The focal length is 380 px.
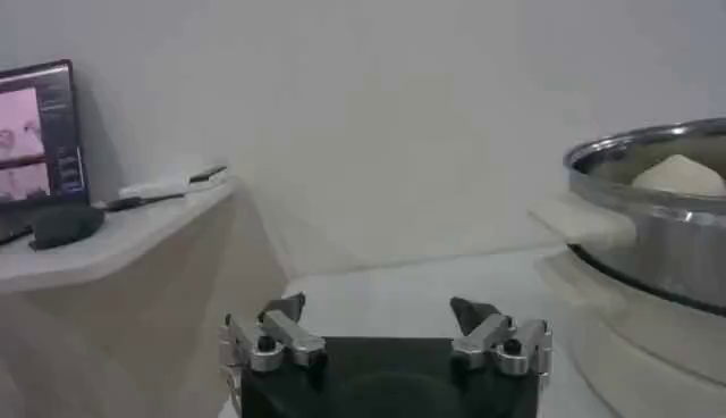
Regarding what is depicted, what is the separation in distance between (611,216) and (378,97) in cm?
42.7

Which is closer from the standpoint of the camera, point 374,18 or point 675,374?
point 675,374

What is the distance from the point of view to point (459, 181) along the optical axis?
64.4cm

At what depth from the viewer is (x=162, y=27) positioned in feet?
2.03

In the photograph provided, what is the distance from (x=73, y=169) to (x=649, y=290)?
2.595 ft

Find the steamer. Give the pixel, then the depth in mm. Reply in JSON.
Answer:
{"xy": [658, 228], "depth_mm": 242}

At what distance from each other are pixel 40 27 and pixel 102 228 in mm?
427

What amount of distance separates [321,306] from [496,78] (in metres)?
0.46

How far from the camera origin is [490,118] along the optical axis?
61.0 centimetres

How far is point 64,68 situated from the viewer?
0.63 metres

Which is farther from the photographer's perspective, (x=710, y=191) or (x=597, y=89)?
(x=597, y=89)

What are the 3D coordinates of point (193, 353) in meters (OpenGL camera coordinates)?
(-0.358, -0.308, -0.797)

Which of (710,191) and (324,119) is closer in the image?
(710,191)

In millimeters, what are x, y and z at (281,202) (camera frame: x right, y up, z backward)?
(-144, 13, -686)

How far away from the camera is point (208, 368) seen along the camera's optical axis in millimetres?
805

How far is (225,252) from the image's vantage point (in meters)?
0.72

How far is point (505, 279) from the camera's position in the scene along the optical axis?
1.898 feet

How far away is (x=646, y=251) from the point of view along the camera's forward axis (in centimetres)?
25.5
